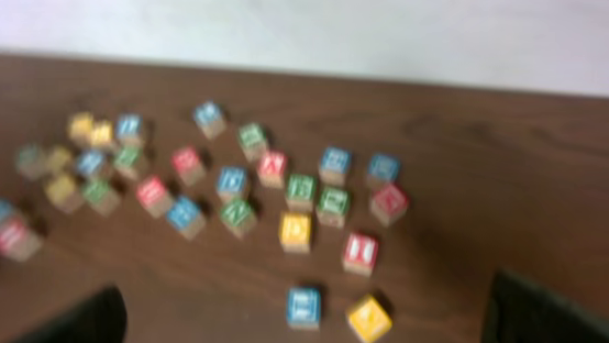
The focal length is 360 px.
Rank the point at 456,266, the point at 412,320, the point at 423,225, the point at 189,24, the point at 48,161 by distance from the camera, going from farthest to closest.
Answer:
1. the point at 189,24
2. the point at 48,161
3. the point at 423,225
4. the point at 456,266
5. the point at 412,320

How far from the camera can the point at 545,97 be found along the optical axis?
500mm

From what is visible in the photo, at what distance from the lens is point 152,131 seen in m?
0.532

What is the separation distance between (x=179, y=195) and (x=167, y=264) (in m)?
0.094

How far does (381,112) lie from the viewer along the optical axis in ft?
1.677

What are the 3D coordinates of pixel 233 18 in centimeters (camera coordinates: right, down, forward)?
(-10.2, -22.1, 51.3)

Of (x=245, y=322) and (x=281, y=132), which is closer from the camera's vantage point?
(x=245, y=322)

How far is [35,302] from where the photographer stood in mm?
407

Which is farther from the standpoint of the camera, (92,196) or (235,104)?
(235,104)

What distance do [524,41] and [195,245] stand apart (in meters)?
0.481

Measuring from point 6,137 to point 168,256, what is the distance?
37.2 centimetres

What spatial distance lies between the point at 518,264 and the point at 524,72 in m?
0.265

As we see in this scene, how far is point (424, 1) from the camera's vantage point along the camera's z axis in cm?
43.5

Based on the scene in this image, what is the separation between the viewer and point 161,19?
0.542 meters

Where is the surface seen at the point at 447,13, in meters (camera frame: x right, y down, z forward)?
(0.176, -0.193, 0.441)

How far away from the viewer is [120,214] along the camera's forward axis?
0.460m

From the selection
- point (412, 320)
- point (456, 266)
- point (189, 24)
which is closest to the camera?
point (412, 320)

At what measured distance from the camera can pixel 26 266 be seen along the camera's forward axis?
43.3cm

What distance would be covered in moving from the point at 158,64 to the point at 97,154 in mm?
214

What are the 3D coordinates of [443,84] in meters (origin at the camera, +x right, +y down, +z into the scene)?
(0.205, -0.129, 0.530)

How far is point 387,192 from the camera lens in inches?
16.10

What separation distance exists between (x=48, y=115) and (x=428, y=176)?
1.944 feet

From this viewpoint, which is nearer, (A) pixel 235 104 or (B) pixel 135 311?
(B) pixel 135 311
